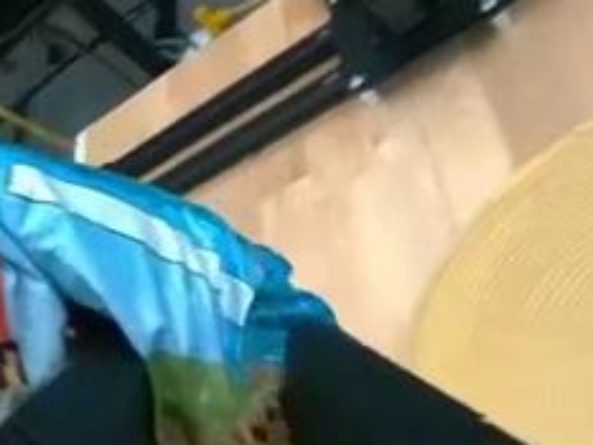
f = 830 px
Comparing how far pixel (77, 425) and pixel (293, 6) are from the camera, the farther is pixel (293, 6).
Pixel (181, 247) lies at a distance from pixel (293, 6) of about 28.4 inches.
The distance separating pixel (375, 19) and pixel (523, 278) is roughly 9.2 inches.
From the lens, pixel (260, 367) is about 3.9 inches away.
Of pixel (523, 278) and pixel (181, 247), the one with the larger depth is pixel (523, 278).
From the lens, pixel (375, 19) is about 25.2 inches away.
